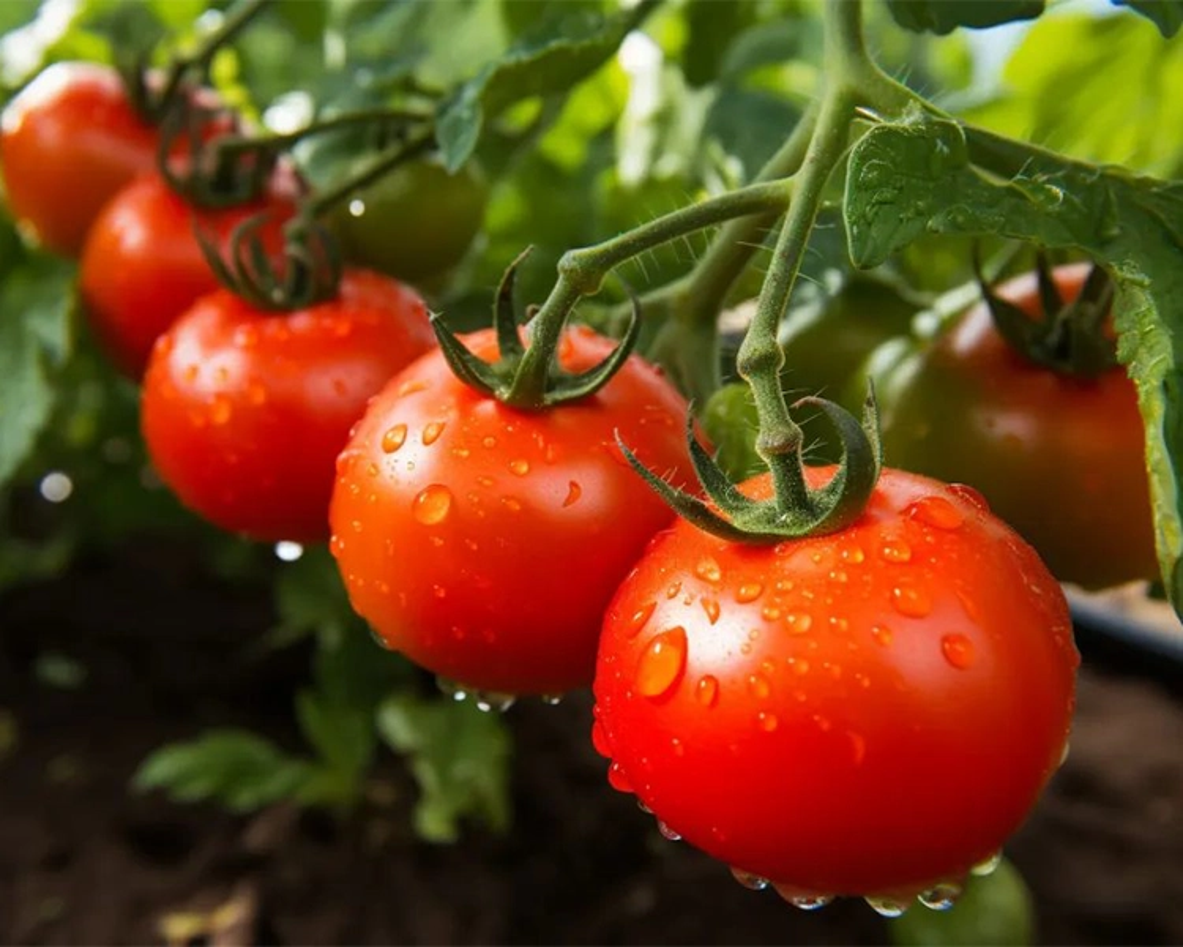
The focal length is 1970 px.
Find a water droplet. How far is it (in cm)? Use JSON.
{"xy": [661, 663], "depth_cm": 27.9}
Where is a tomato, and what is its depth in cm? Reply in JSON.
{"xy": [839, 690], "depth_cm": 26.5}
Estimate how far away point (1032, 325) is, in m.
0.363
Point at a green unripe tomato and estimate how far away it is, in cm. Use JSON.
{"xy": [414, 220], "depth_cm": 44.7}
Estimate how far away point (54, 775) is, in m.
0.642
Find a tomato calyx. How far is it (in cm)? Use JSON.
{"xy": [787, 483], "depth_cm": 27.9}
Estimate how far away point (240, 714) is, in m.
0.673
